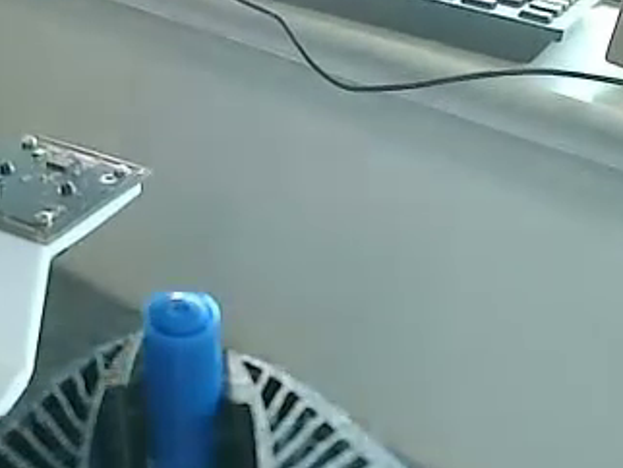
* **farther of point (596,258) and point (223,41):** point (223,41)
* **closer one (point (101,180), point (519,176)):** point (101,180)
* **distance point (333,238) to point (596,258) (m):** 0.156
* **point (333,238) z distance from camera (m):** 0.544
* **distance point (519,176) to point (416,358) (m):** 0.142
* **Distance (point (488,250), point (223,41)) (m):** 0.202
